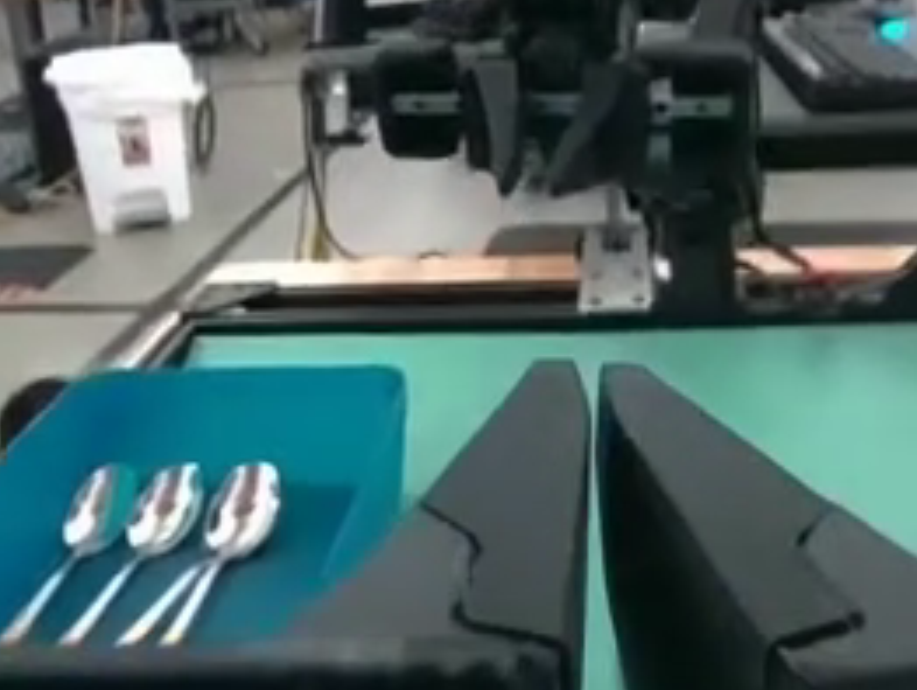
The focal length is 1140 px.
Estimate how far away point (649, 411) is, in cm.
9.2
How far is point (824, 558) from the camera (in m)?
0.067
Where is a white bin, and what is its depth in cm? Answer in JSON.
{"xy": [131, 92], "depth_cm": 383.1}
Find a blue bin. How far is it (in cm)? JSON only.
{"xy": [309, 422], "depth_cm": 61.8}
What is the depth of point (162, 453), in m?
0.633
